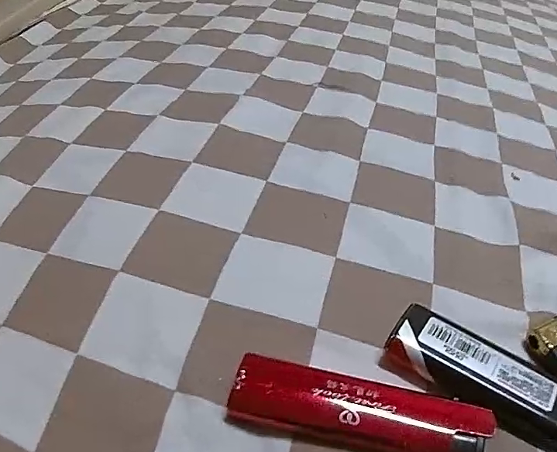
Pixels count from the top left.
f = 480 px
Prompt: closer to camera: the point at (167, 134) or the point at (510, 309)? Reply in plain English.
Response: The point at (510, 309) is the nearer one.

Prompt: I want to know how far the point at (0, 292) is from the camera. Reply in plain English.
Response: Its depth is about 17.3 cm.

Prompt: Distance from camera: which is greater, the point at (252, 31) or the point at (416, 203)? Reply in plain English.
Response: Probably the point at (252, 31).

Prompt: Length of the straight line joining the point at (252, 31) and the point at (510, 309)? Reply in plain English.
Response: I'd say 31.9 cm.

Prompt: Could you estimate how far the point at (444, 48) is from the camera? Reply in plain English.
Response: Maybe 38.6 cm.

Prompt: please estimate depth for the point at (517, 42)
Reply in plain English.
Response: 41.7 cm, roughly.

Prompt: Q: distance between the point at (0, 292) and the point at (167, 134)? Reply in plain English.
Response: roughly 12.2 cm

